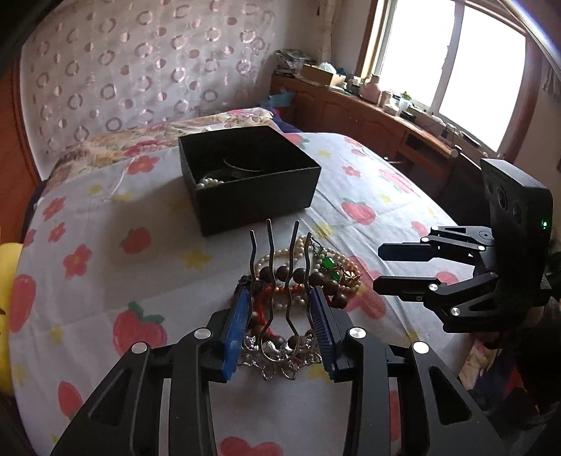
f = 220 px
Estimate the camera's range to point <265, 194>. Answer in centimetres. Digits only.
19.8
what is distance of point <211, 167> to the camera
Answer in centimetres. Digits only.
26.3
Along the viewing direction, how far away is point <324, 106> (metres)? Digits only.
1.472
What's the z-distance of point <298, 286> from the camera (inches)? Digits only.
6.7
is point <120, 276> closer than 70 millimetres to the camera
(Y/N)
N.
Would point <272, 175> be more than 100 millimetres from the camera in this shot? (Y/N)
Y.
